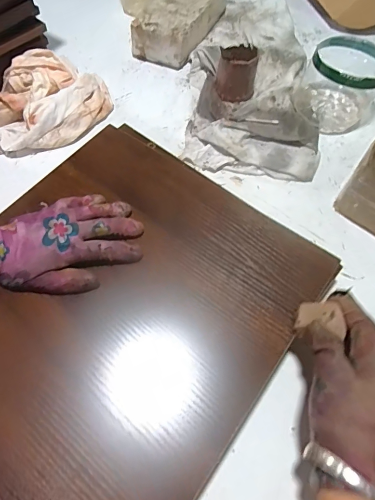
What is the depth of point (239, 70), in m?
0.554
